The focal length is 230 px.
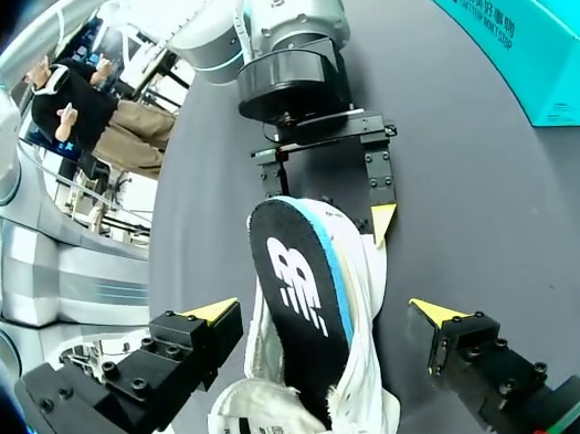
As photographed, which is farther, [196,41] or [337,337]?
[196,41]

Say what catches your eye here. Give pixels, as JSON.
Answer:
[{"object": "white tongue", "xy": [254, 432]}]

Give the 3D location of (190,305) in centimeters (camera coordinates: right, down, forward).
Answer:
(-15.7, 13.3, 31.7)

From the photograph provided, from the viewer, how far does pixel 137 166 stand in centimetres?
125.6

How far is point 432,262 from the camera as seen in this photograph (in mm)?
174

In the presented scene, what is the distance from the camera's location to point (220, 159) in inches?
14.05

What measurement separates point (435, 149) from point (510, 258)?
133 mm

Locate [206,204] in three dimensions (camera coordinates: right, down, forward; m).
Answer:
(-0.132, -0.019, 0.346)

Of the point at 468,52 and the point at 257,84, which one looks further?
the point at 468,52

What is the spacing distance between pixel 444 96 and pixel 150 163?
158.3 centimetres

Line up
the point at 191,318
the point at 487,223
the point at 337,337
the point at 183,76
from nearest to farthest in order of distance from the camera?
the point at 191,318 < the point at 337,337 < the point at 487,223 < the point at 183,76

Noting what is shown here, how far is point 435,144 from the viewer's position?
0.639ft

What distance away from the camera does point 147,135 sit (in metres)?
1.242

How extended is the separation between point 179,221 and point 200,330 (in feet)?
1.127

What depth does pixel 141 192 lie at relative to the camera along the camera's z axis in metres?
2.271

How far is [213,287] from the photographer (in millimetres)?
298

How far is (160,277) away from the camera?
37.7 centimetres
